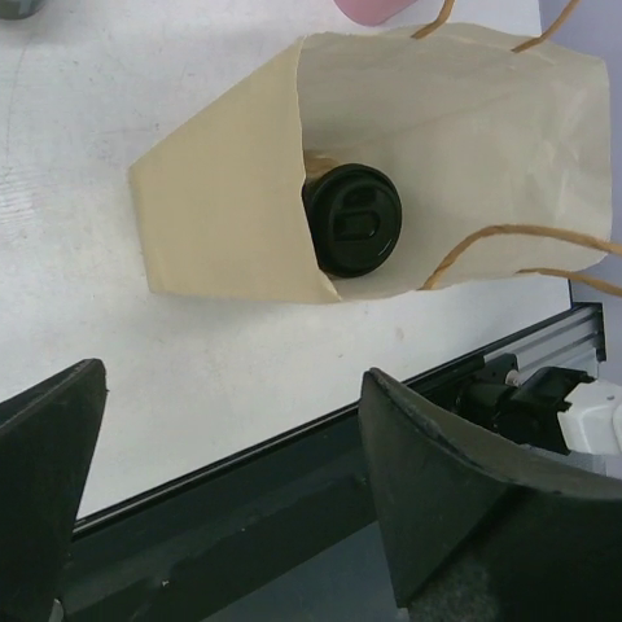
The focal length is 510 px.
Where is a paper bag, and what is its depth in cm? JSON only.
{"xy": [487, 135], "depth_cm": 35.7}
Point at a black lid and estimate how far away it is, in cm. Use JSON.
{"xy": [351, 204], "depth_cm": 39.0}
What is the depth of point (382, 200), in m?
0.398
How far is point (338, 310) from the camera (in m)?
0.549
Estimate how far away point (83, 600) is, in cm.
44.3
